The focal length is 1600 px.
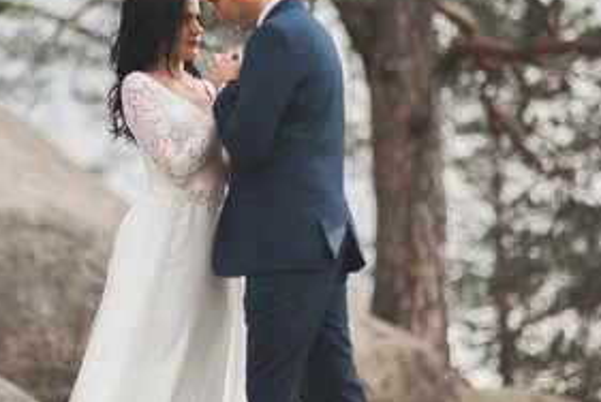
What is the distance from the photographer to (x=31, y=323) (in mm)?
11203

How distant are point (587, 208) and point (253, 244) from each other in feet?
37.6

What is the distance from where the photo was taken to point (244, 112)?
211 inches

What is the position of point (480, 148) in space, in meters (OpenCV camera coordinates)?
(2.41, -0.71, 21.75)

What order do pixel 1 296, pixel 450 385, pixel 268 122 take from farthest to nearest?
pixel 450 385 → pixel 1 296 → pixel 268 122

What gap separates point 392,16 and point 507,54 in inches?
52.4

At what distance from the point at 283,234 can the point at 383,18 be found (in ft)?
31.6

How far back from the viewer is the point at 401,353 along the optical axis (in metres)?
13.0

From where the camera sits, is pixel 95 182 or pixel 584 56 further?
pixel 584 56

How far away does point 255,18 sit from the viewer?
5.61m

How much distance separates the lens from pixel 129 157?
19.2 meters

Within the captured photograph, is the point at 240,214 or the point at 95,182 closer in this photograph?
the point at 240,214

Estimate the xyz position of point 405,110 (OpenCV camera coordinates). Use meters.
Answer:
(0.96, -0.84, 14.81)

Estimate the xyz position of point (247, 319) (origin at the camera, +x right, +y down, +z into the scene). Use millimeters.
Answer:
(-183, 406, 5490)

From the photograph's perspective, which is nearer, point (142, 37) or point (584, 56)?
point (142, 37)

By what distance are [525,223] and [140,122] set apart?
51.9 feet

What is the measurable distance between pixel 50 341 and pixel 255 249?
19.8ft

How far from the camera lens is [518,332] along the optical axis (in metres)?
21.0

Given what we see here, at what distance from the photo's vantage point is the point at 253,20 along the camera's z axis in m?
5.61

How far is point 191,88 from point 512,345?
15600 millimetres

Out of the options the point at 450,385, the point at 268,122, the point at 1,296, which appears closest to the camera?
the point at 268,122

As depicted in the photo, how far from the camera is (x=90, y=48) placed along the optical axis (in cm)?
1571

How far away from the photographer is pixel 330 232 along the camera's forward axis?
5.44 meters
